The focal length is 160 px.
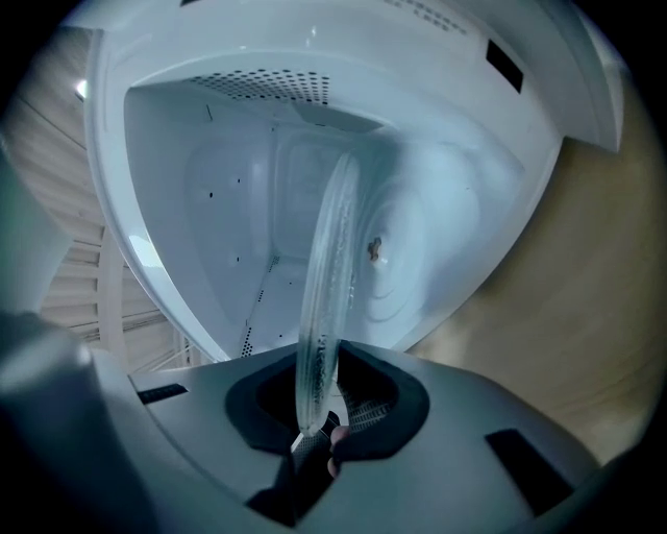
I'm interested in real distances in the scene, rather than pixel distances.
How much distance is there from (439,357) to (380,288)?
0.11 meters

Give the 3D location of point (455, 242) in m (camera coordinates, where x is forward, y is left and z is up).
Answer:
(0.089, -0.084, 0.015)

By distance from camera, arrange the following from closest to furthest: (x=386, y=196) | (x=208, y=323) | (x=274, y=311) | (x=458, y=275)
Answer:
(x=458, y=275)
(x=208, y=323)
(x=386, y=196)
(x=274, y=311)

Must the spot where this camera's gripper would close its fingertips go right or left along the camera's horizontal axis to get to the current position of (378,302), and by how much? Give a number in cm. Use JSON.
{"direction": "right", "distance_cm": 7.1}

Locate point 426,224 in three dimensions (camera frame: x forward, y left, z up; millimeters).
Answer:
(123, -84, 35)

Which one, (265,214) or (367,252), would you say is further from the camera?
(265,214)

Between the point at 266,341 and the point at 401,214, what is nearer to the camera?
the point at 401,214

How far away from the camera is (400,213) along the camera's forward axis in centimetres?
17.0

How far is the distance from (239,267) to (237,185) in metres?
0.12

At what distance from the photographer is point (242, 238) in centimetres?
23.6

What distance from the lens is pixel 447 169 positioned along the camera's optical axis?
0.301ft

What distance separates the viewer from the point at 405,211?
0.16 metres

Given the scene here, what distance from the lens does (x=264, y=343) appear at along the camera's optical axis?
0.732 feet

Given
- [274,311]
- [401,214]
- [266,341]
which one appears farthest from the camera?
[274,311]

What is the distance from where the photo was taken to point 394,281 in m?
0.18

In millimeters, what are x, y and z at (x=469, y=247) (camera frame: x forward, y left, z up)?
(78, -85, 10)

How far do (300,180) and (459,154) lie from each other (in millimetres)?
266

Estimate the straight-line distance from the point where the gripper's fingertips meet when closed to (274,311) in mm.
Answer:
207

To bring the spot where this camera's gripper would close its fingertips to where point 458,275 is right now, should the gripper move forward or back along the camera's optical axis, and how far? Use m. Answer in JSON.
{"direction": "back", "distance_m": 0.021}

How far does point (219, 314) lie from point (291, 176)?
26.0 cm

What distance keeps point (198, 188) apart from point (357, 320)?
274 mm

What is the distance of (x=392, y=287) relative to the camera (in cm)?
18.0

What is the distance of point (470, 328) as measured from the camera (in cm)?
10.4

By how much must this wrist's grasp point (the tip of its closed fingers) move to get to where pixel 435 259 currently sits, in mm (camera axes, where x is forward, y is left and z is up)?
(3, -88, 57)

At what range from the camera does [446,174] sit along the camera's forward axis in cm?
9.4

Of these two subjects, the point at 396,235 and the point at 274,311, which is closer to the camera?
the point at 396,235

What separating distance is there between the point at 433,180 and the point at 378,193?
4.41 inches
